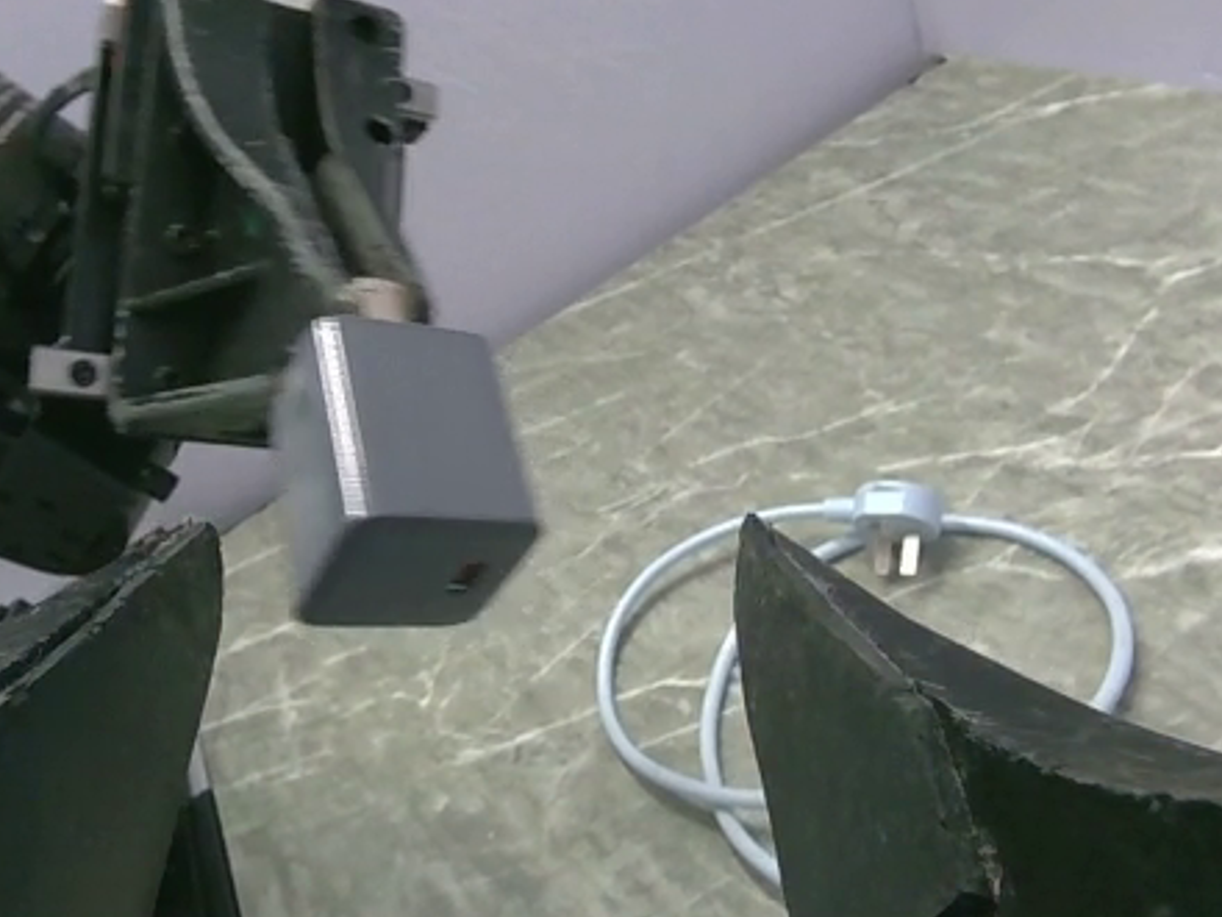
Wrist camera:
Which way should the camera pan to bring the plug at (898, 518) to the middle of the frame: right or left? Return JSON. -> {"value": "right"}
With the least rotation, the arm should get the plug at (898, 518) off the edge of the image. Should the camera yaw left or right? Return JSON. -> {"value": "left"}
